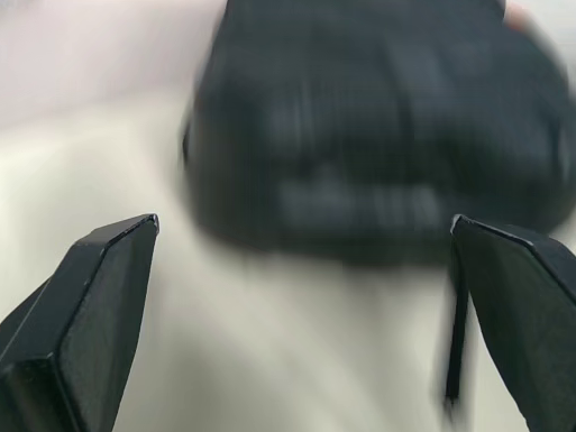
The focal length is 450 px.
depth of the spot at [383, 127]
Reply in plain English.
=> The distance between the lens and the spot at [383, 127] is 12.8 cm.
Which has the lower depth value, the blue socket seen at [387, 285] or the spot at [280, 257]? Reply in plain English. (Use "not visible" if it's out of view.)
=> not visible
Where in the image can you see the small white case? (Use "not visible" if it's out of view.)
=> not visible
Any case in view? Answer yes or no.
=> yes
